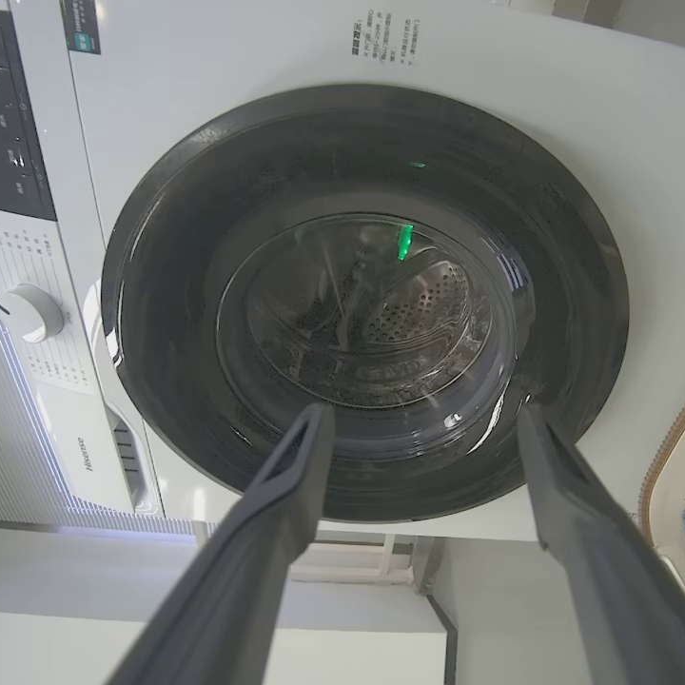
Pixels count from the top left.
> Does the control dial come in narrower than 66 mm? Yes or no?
Yes
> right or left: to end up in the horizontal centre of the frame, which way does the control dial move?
right
